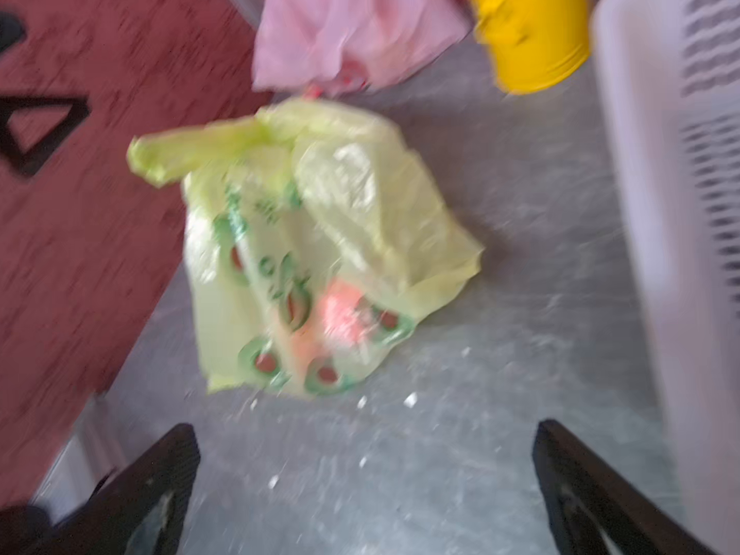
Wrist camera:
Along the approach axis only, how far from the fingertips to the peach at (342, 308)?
About 6.5 inches.
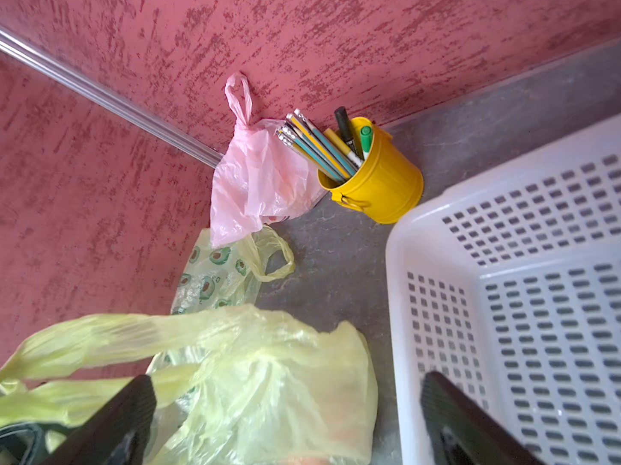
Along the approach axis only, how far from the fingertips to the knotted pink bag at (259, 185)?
About 16.0 inches.
